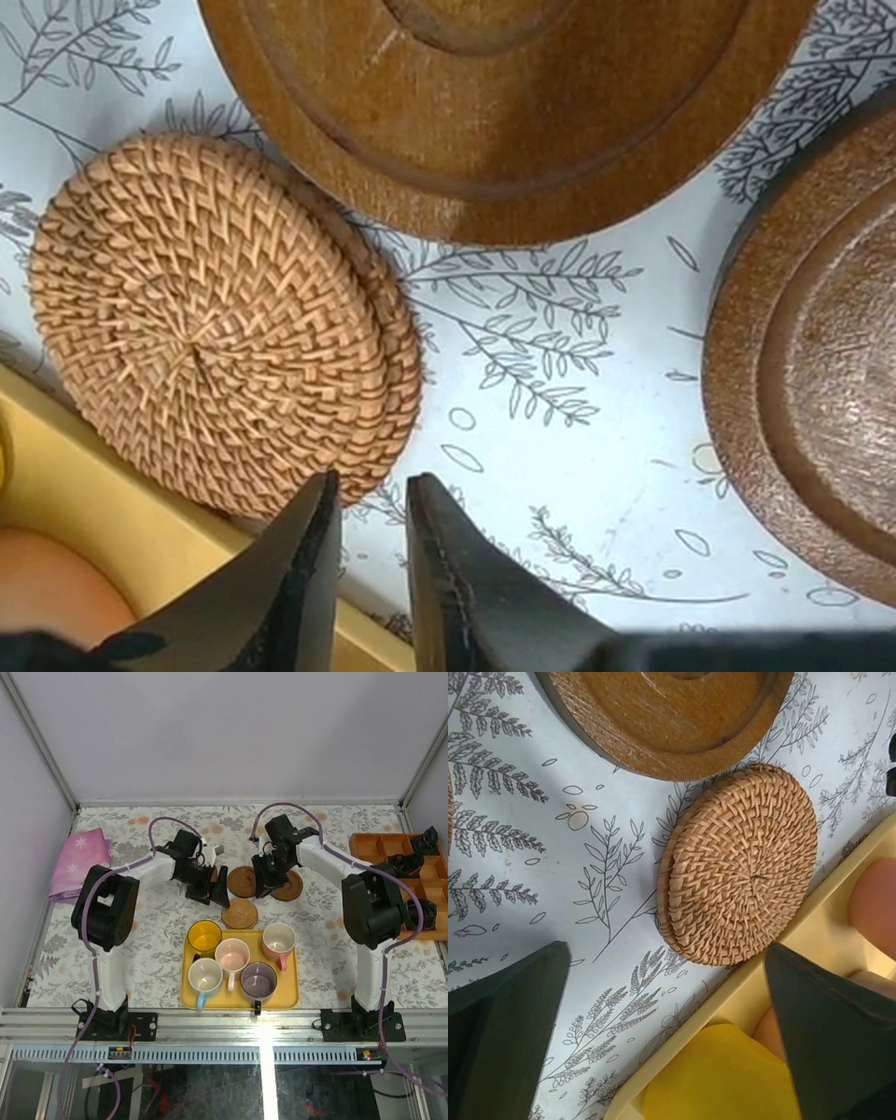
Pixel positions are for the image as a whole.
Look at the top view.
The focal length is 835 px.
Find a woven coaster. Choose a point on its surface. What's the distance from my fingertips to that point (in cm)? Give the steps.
Where the fingertips would meet: pixel (373, 482), depth ≈ 14.9 cm
Woven coaster: pixel (221, 323), depth ≈ 19.3 cm
Forward = object depth - fingertip depth = 19.3 - 14.9 = 4.4 cm
Right of the fingertips ≈ -3.5 cm
Down from the fingertips ≈ -3.1 cm
Distance = √(forward² + right² + down²) = √(4.4² + (-3.5)² + (-3.1)²) = 6.4 cm
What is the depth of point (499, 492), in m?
0.202
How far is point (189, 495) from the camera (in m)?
0.227
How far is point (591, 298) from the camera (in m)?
0.168
